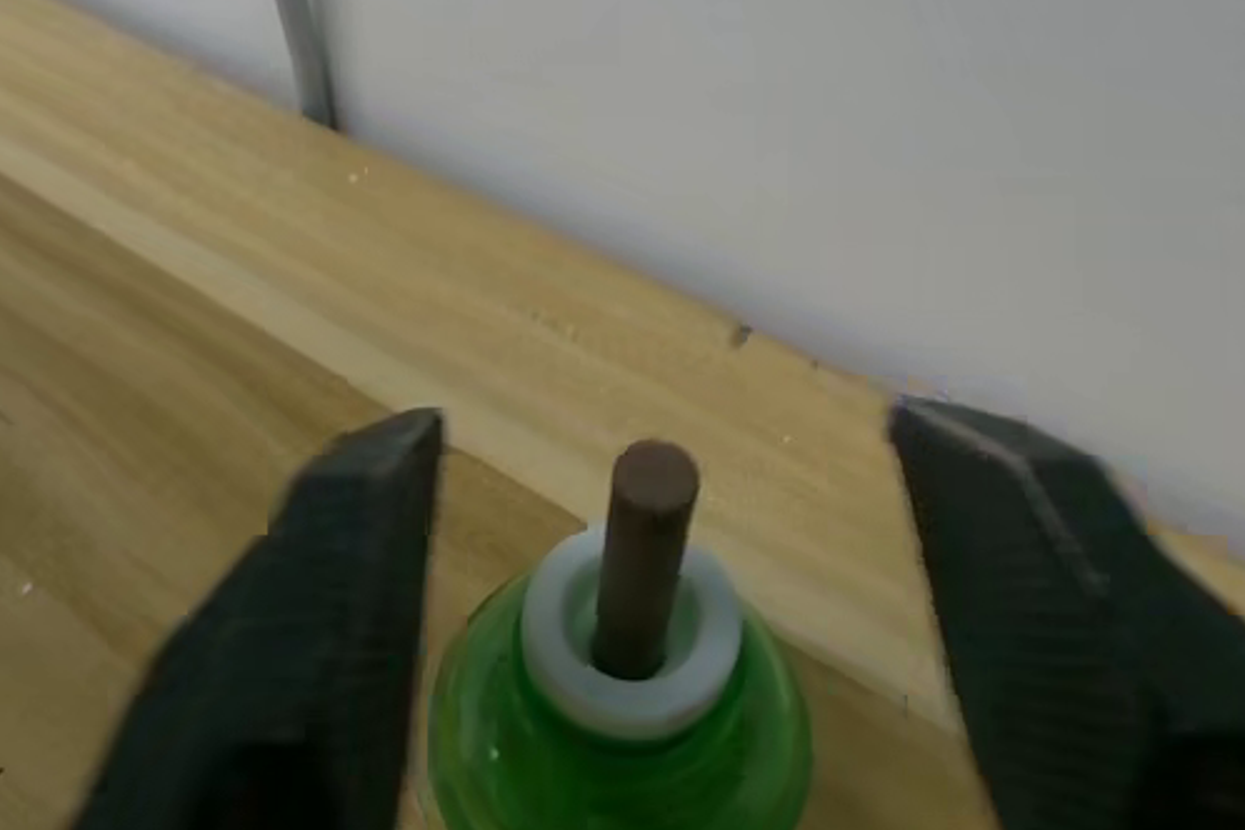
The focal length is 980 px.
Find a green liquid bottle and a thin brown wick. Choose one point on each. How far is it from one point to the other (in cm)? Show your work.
Green liquid bottle: at (613, 746), depth ≈ 9.2 cm
Thin brown wick: at (651, 551), depth ≈ 8.7 cm
Difference in the image plane ≈ 2.0 cm
Depth difference = 9.2 − 8.7 = 0.5 cm
Straight-line distance = √(difference in the image plane² + depth difference²) = √(2.0² + 0.5²) = 2.1 cm
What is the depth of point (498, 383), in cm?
18.9
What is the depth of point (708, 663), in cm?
9.4
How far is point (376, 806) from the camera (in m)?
0.068
